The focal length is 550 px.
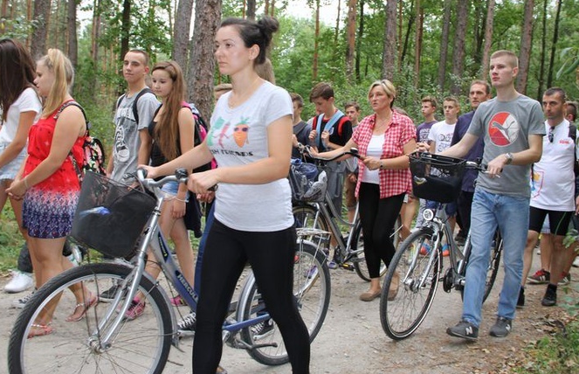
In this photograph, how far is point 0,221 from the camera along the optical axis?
7945 millimetres

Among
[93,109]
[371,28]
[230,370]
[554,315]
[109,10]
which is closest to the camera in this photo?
[230,370]

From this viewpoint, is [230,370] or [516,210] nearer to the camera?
[230,370]

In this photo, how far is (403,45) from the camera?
39.4m

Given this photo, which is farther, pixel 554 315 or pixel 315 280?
pixel 554 315

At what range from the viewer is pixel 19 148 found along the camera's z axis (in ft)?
14.7

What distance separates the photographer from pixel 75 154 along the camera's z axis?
171 inches

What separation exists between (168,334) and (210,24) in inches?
221

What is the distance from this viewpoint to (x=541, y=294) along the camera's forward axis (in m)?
6.40

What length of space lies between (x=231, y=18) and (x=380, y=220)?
118 inches

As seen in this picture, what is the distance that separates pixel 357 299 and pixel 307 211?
106cm

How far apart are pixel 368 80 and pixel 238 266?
61.7ft

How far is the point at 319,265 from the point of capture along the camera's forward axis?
13.5 ft

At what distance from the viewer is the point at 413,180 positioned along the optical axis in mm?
4603

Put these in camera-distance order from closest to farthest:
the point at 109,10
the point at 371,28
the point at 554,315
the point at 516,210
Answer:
the point at 516,210
the point at 554,315
the point at 109,10
the point at 371,28

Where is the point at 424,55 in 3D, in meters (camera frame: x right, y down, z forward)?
(9.65, -9.37, 38.84)

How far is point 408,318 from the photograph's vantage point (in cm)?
482

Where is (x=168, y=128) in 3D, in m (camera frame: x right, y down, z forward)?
(-0.99, -0.48, 4.54)

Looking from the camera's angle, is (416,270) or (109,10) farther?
(109,10)

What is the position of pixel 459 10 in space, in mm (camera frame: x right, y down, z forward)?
(6888, -7152, 21986)

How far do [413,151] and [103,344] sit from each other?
3220 mm

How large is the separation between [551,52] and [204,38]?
1379 inches

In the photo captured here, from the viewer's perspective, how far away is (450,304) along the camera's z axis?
5.75 metres
